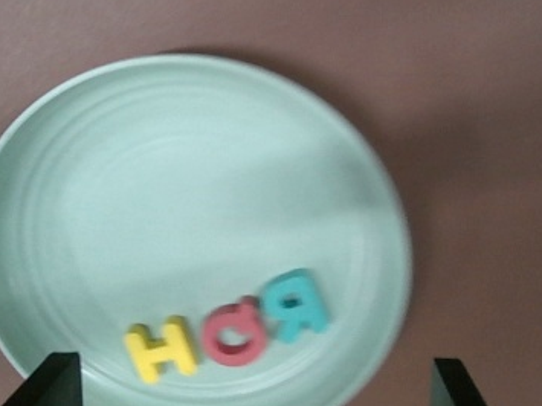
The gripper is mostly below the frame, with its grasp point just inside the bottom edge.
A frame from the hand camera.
Does the TCP fall short of the mint green plate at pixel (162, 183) after 0.3 m along its heading?
Answer: nope
To aim at the mint green plate, where should the TCP go, across and up or down? Roughly is fine. Reply in plain English.
Answer: The move is 0.05 m to the left and 0.04 m up.
